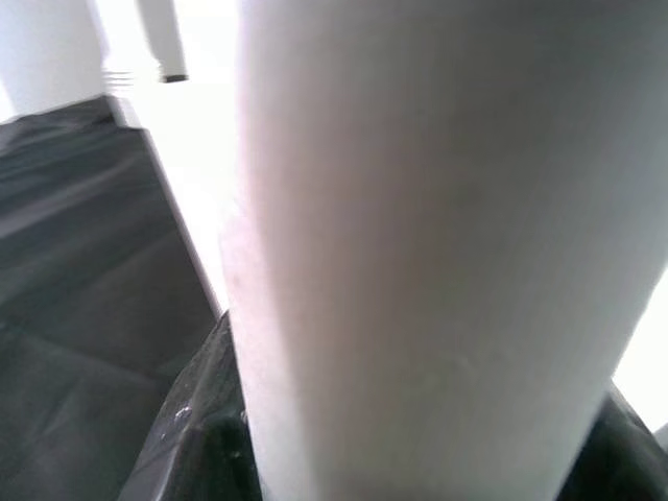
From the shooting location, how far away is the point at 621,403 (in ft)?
0.204

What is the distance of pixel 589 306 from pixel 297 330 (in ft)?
0.121

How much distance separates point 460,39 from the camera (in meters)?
0.041

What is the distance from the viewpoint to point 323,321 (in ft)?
0.181

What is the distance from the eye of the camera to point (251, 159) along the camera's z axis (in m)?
0.052

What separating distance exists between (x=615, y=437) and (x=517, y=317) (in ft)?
0.090

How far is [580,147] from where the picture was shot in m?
0.044

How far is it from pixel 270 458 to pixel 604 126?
0.060 m

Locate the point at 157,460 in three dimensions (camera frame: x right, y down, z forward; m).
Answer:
(-0.023, 0.028, 0.055)

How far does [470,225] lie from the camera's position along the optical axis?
0.047 metres

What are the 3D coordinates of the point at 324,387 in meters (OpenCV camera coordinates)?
(-0.002, 0.019, 0.058)

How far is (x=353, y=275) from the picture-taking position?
0.052 metres

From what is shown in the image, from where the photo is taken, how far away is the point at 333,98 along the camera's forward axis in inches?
1.78
